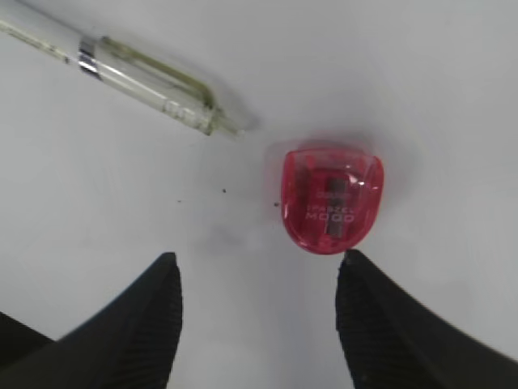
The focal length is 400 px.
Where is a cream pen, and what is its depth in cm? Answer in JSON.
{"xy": [163, 87], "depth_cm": 14.3}
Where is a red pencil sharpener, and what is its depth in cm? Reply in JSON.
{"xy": [332, 185], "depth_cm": 14.6}
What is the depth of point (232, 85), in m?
0.150
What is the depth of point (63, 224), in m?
0.175
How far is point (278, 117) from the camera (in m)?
0.154
